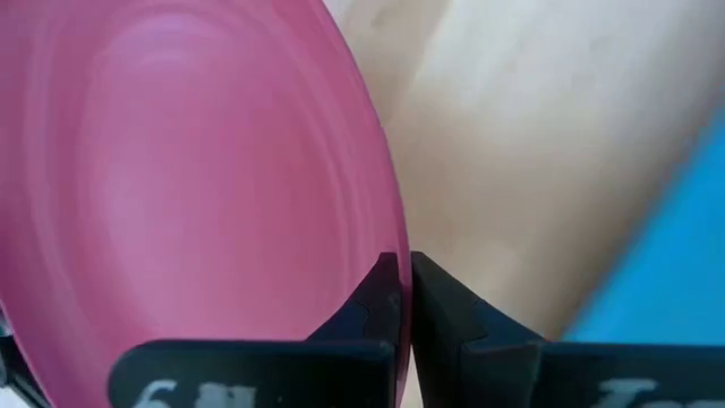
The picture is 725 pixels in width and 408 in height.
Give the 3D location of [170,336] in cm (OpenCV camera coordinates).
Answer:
(-8.8, 5.7, 16.4)

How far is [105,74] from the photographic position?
160 mm

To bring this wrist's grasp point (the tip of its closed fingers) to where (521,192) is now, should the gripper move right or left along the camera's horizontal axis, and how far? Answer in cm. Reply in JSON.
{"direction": "right", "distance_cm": 7.1}

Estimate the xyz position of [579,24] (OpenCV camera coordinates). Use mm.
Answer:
(103, -89, 175)

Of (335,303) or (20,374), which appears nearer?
(335,303)

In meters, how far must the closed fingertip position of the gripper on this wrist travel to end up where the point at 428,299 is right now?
0.03

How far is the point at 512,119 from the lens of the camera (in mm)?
189

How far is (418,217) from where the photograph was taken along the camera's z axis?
0.687ft

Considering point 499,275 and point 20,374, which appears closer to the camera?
point 499,275

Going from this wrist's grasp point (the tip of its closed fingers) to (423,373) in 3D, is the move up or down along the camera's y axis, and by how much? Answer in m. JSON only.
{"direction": "down", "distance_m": 0.019}

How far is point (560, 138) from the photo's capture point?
0.600 feet

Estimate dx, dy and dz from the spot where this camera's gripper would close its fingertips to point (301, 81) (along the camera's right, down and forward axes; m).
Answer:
(-0.032, -0.064, 0.018)

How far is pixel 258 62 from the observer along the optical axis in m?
0.13

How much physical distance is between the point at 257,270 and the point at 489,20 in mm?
167

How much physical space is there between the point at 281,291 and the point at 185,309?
5.3 centimetres

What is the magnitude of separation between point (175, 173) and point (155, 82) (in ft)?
0.13

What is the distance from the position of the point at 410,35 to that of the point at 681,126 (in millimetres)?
136

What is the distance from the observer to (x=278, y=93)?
0.435 ft

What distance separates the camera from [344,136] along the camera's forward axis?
12.5cm

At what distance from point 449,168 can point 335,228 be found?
9.5 cm

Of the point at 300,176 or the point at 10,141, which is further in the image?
the point at 10,141

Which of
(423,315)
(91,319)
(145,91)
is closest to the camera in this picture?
(423,315)

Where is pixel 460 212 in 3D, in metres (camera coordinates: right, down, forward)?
(0.052, 0.002, 0.202)

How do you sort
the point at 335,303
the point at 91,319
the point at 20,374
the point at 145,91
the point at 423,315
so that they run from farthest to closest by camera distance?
1. the point at 20,374
2. the point at 91,319
3. the point at 145,91
4. the point at 335,303
5. the point at 423,315

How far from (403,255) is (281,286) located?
2.34 inches

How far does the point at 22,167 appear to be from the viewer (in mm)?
175

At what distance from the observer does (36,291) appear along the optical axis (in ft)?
0.58
